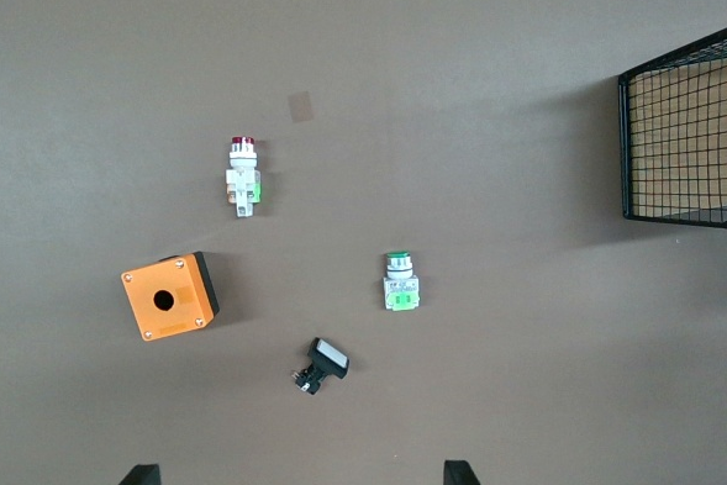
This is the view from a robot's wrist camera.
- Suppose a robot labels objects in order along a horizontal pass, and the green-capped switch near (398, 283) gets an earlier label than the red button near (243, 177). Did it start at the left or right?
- Right
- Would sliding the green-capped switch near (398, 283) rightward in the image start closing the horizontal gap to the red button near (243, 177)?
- No
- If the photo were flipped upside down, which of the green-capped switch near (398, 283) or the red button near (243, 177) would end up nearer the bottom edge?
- The red button
